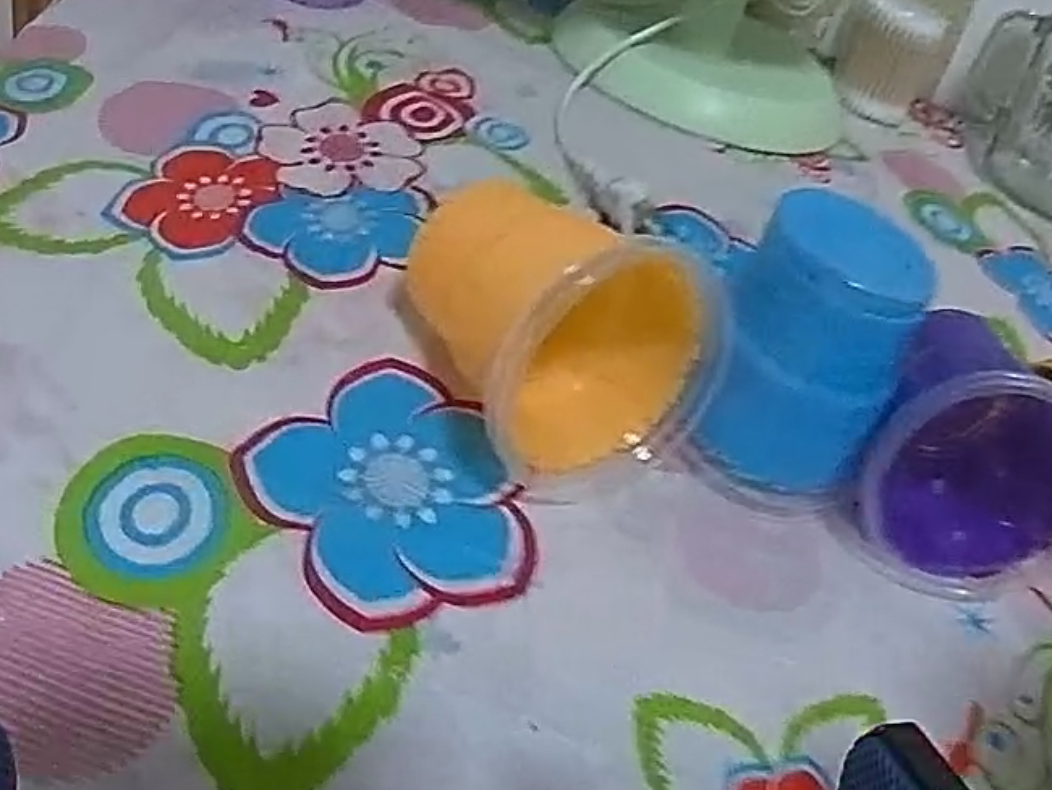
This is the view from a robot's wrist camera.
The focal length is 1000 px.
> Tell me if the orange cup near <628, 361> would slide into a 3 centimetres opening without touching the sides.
No.
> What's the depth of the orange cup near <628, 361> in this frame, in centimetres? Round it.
Around 30 centimetres.
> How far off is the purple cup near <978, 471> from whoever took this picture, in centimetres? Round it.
Around 30 centimetres.
